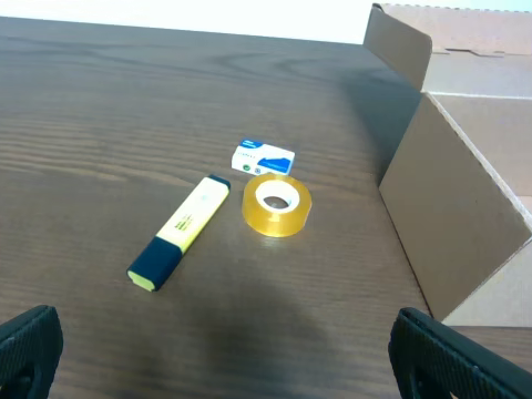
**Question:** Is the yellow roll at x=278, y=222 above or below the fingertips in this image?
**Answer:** above

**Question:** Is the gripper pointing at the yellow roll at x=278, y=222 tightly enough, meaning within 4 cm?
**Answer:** nope

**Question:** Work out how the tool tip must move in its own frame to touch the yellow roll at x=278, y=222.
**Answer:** 4.3 cm to the right, 6.7 cm down and 17.4 cm forward

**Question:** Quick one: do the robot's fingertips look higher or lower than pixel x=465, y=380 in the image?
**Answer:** higher

